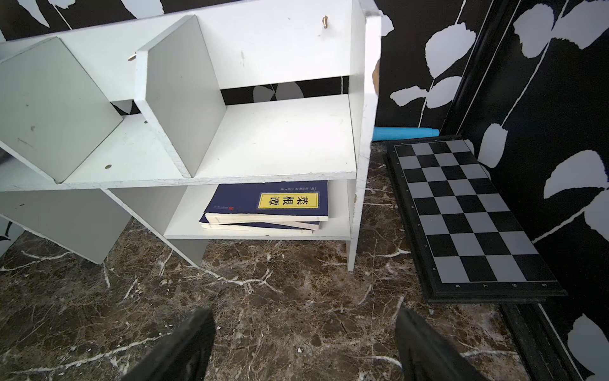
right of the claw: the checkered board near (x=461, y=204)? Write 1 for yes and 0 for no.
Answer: 1
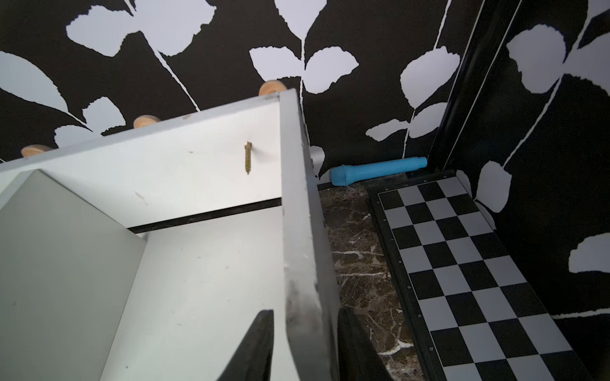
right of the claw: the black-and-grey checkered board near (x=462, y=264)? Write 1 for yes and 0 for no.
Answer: 1
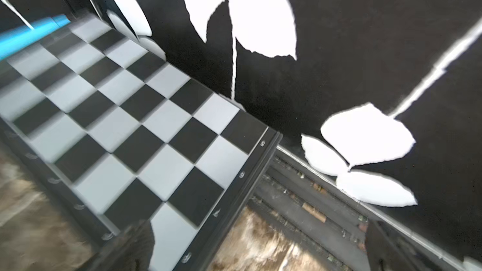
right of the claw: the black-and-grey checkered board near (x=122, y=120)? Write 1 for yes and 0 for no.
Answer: 0
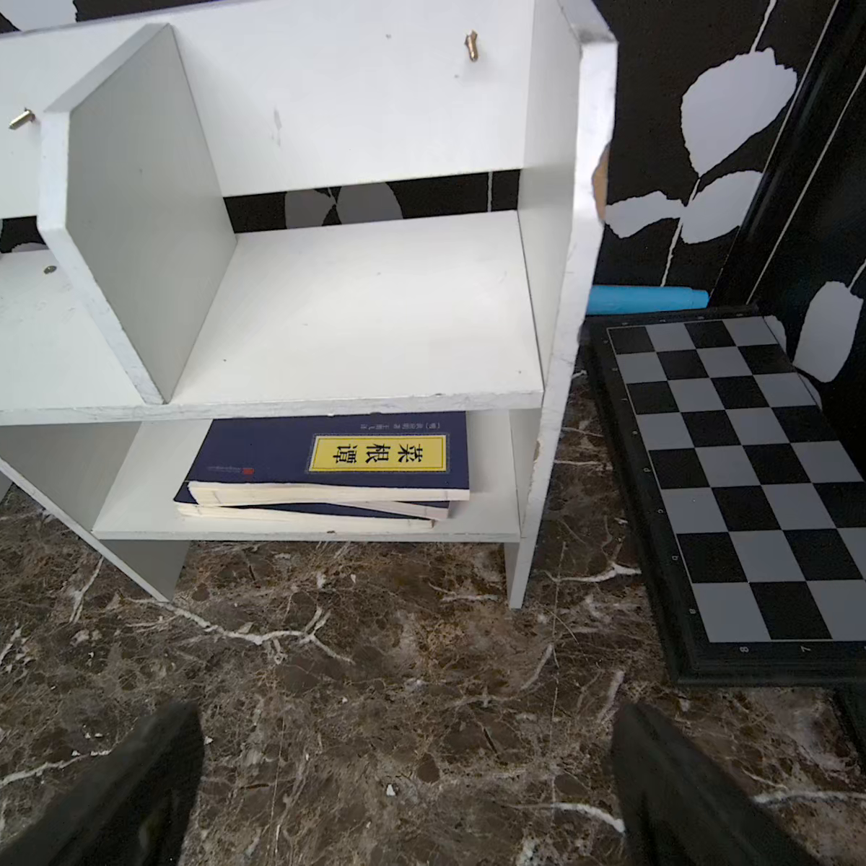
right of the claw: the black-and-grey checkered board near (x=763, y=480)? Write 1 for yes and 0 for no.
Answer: 1
